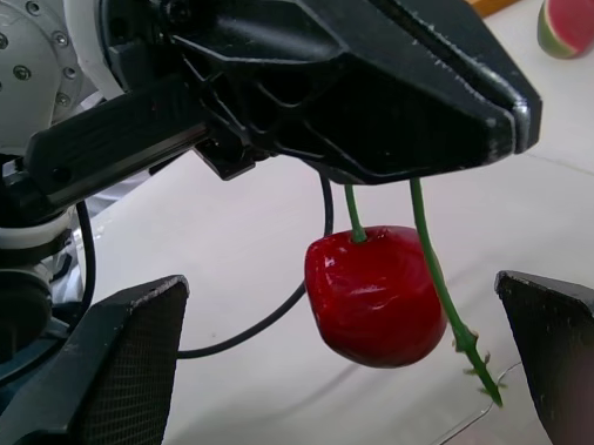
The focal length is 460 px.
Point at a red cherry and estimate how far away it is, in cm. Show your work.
Location: (378, 312)
Opposite edges: (316, 318), (430, 279)
Apparent size = √((430 − 316)² + (318 − 279)²) = 120 px
Physical size ≈ 2.5 cm
Depth = focal length × physical size ÷ apparent size = 460 × 2.5 ÷ 120 = 9.6 cm
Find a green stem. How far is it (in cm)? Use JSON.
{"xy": [357, 233], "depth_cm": 10.0}
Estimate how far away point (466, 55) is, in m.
0.059
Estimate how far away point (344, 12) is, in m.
0.064
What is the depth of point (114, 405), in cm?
6.3
